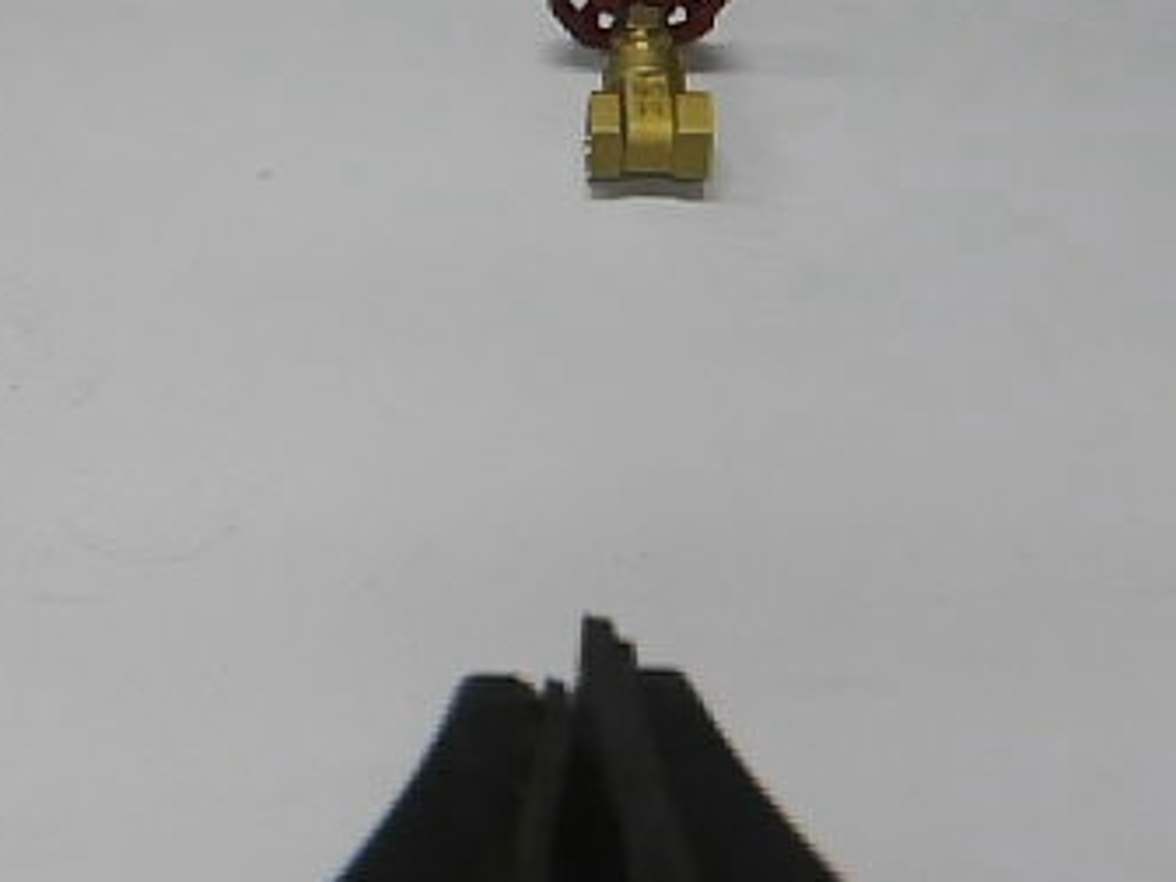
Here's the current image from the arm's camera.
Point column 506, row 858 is 9.1 in above the table.
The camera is 12.5 in above the table.
